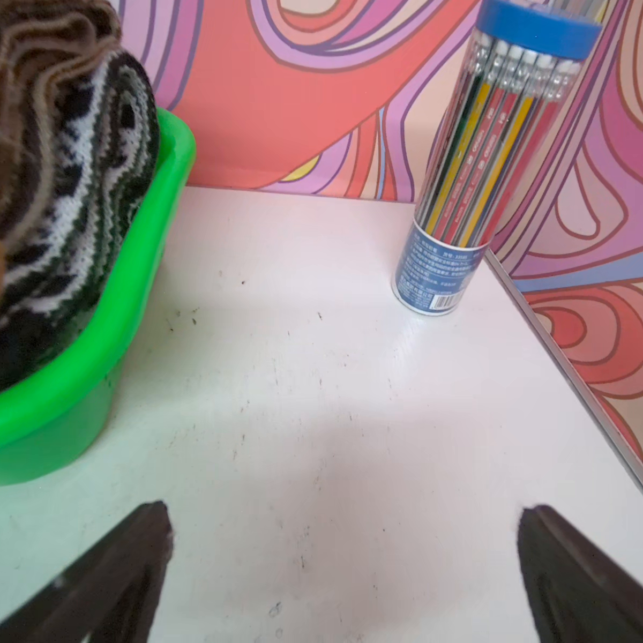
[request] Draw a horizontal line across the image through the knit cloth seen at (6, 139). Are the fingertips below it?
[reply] Yes.
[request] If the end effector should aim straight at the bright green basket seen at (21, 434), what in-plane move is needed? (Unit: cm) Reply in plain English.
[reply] 10.6 centimetres to the left and 0.7 centimetres up in the gripper's frame.
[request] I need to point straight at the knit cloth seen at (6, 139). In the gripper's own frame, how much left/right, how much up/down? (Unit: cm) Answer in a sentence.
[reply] To center the knit cloth seen at (6, 139) on the tool axis, the gripper moves 13.4 centimetres to the left and 8.4 centimetres up.
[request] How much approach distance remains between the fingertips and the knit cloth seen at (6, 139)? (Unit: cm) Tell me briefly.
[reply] About 8.8 centimetres along the axis.
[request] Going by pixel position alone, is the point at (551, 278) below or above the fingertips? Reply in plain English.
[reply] In the picture, the point at (551, 278) is above the fingertips.
